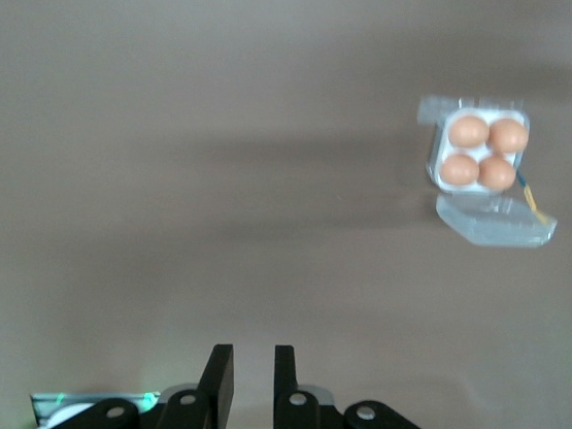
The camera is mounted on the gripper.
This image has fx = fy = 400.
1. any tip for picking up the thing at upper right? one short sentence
Grip it gently and keep it level so the eggs don't crack.
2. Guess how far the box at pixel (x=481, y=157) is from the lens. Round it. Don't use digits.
Forty-nine centimetres.
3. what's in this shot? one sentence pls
Four brown eggs in an open clear plastic pack sit on a plain grey-brown surface, with a gripper and part of a teal-edged object at the bottom.
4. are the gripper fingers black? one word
Yes
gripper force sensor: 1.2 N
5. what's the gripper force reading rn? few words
1.2 N
